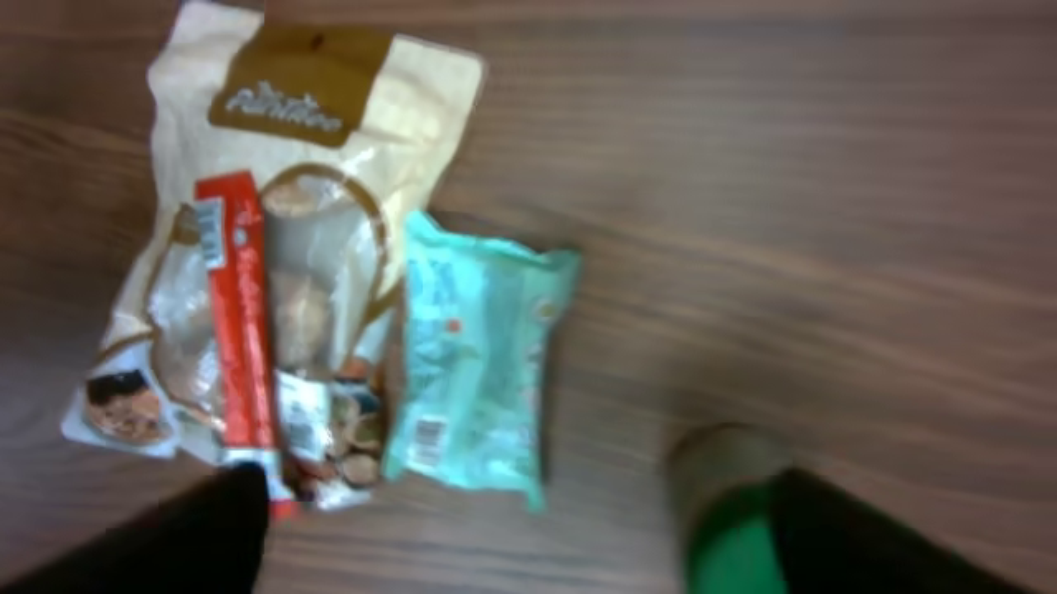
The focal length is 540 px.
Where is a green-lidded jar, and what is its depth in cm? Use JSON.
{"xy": [745, 528], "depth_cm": 16.8}
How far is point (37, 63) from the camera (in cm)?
28.1
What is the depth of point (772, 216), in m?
0.233
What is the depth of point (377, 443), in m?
0.258
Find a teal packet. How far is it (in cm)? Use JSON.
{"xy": [479, 372], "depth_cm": 23.3}
